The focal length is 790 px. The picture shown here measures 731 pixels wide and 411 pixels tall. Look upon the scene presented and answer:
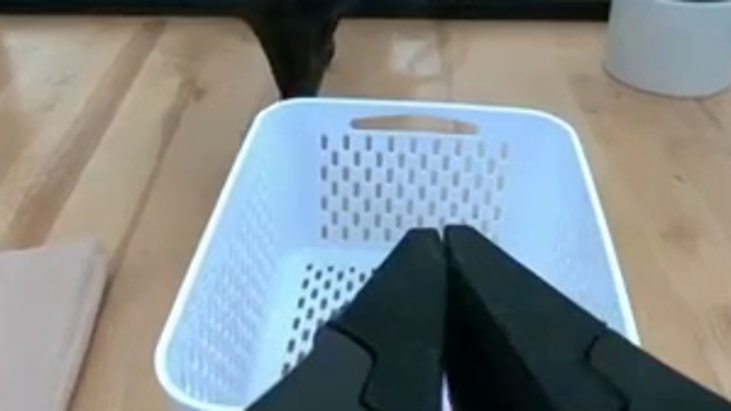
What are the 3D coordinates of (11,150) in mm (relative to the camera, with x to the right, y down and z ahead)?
(-236, -37, 522)

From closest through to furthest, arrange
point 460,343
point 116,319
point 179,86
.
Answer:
point 460,343 → point 116,319 → point 179,86

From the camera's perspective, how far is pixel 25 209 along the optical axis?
468 mm

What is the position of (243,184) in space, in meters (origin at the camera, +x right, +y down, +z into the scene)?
(-0.053, -0.009, 0.344)

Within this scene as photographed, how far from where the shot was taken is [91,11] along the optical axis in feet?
2.368

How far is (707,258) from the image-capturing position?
44.0 centimetres

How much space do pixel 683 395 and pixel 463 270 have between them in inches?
1.22

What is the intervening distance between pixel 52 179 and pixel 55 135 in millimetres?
59

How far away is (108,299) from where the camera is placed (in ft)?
1.331

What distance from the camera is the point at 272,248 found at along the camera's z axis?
15.29 inches

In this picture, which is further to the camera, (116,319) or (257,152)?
(116,319)

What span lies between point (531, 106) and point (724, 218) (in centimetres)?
16.9

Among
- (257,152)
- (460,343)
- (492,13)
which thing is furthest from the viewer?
(492,13)

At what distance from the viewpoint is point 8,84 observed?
60.1 cm

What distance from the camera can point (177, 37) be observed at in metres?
0.683

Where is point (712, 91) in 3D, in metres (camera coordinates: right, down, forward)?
(0.269, -0.088, 0.606)

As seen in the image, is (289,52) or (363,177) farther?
(289,52)

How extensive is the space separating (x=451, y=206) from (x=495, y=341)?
341 mm

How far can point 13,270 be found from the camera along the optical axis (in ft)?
1.339

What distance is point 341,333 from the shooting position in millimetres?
74

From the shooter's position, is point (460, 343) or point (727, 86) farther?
point (727, 86)

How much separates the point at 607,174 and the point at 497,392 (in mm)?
457

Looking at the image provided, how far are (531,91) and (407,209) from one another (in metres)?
0.237
